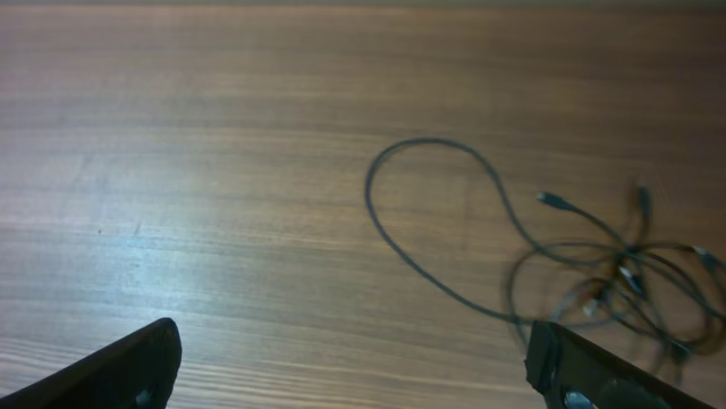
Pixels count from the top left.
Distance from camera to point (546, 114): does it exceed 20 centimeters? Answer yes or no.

Yes.

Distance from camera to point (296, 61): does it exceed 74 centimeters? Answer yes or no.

No.

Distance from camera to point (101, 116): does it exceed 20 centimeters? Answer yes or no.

Yes.

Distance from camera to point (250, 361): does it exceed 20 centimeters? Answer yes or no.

Yes.

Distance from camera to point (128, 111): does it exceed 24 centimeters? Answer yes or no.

Yes.

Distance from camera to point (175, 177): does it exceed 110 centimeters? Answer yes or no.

No.

